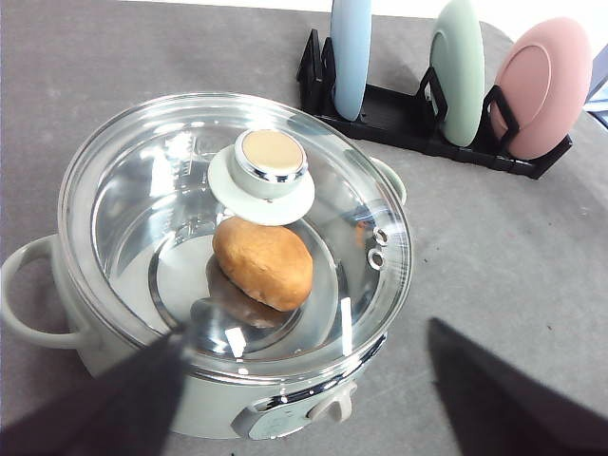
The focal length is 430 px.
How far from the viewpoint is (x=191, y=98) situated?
34.7cm

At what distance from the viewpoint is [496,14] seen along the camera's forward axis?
104.4 cm

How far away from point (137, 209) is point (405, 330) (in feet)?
0.949

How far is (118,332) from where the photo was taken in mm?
231

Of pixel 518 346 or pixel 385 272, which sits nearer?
pixel 385 272

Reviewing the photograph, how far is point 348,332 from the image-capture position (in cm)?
28.0

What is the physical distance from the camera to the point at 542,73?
1.935 feet

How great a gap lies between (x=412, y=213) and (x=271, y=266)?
0.957ft

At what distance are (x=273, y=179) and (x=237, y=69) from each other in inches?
17.65

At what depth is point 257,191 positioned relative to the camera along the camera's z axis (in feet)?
0.857

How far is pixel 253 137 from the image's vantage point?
268 mm

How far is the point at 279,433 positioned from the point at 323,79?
0.432 meters

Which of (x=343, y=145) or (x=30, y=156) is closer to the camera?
(x=343, y=145)

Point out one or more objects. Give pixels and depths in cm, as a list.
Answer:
- pink dish (541, 87): 59.1 cm
- lid knob (271, 161): 25.9 cm
- potato (264, 263): 33.5 cm

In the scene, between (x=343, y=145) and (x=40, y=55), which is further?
(x=40, y=55)

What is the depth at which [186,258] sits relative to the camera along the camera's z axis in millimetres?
384

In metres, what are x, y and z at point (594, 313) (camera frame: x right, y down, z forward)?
(0.361, 0.111, 0.563)

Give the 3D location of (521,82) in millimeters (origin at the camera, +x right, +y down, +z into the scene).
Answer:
(301, -213, 638)
